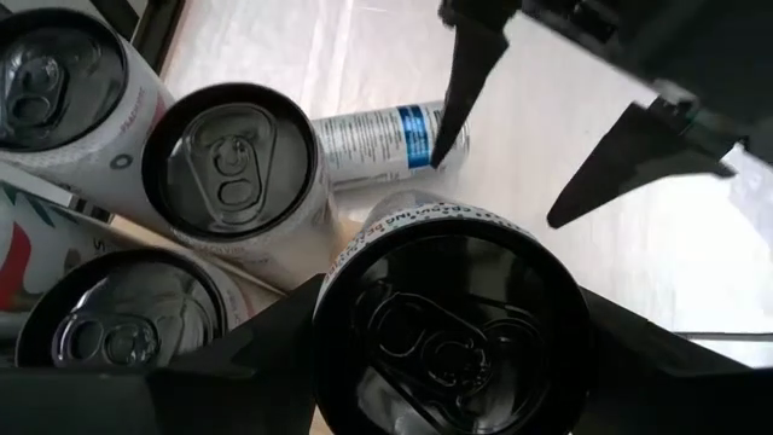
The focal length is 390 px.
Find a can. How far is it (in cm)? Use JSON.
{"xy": [234, 168], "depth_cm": 12.1}
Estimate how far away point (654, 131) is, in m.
0.177
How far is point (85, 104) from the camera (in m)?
0.125
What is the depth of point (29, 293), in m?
0.133
